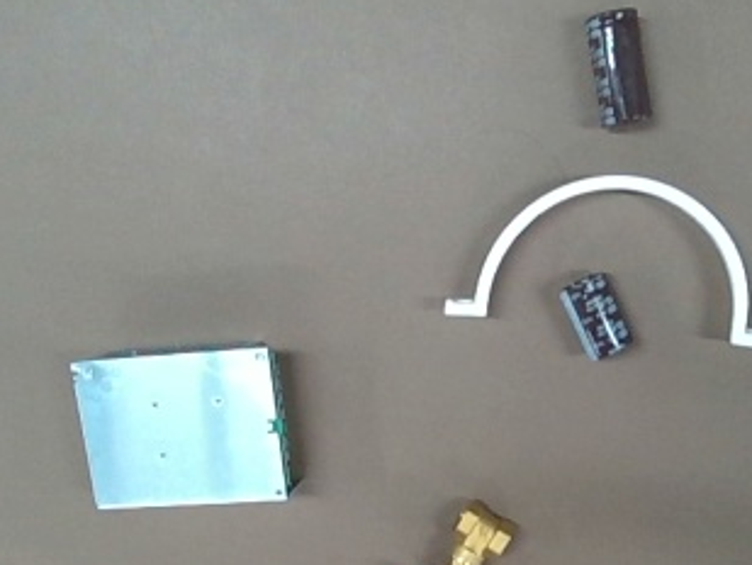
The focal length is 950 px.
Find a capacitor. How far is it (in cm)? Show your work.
Location: (619, 66)
Edges: (610, 10), (626, 128)
Apparent span = √((626 - 610)² + (128 - 10)²) = 119 px
Real span ≈ 6.5 cm
Depth = focal length · real span / apparent span = 950 · 6.5 / 119 = 51.9 cm
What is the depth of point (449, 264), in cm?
59.1
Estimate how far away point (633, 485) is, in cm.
61.2
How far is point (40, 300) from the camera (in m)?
0.625
